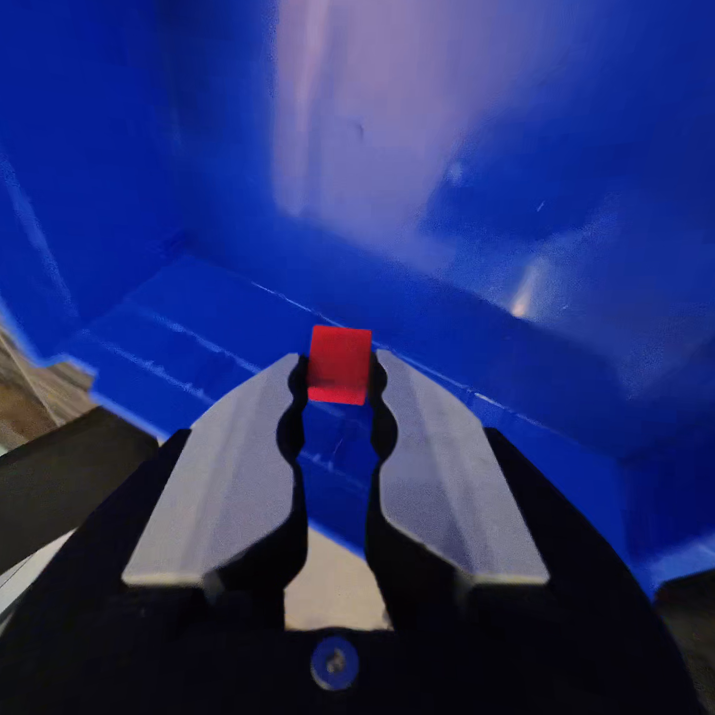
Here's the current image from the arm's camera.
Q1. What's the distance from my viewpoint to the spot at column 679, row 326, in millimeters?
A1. 150 mm

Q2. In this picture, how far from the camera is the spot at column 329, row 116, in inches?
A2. 6.2 in

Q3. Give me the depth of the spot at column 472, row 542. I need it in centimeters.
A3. 6.6 cm

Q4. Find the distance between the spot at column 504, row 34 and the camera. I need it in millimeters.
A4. 123 mm

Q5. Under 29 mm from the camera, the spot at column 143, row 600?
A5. nope

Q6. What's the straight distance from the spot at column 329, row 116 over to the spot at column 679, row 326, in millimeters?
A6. 151 mm

